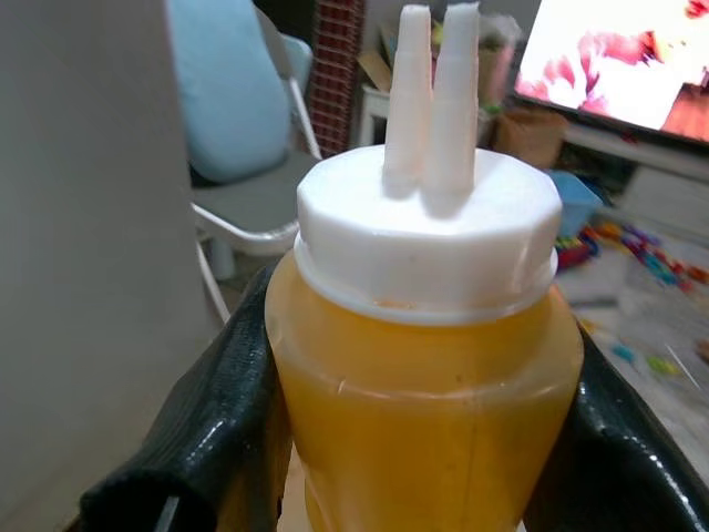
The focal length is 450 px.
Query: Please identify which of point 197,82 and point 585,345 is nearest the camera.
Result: point 585,345
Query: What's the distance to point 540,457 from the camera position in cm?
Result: 6.1 centimeters
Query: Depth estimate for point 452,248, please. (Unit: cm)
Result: 5.4 centimeters
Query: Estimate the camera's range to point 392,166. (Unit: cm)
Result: 6.5 centimeters
